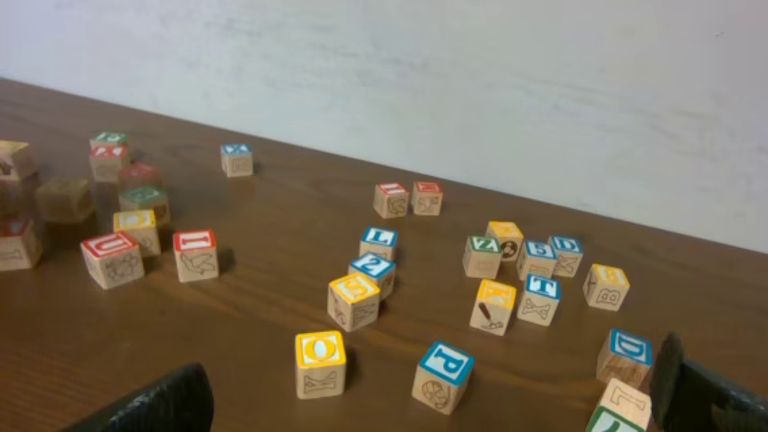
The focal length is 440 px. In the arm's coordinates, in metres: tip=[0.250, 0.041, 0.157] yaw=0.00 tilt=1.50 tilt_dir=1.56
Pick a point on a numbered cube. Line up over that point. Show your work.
Numbered cube: pixel (624, 412)
Spot straight below the gripper: below the image
Error right in the image ≈ 0.143 m
Error up in the image ≈ 0.126 m
Image right, in the arm's axes = (cos(yaw), sin(yaw)) = (cos(0.00), sin(0.00)) = (1.000, 0.000)
Image up, in the arm's axes = (-sin(yaw), cos(yaw)) = (0.000, 1.000)
Move = error right × image right + error up × image up = 0.143 × (1.000, 0.000) + 0.126 × (0.000, 1.000) = (0.143, 0.126) m
New position = tip + move = (0.250, 0.041) + (0.143, 0.126) = (0.393, 0.167) m
Distance to move = √(0.143² + 0.126²) = 0.191 m
Already lined up (within 0.02 m)? 0.191 ≥ 0.02, so no
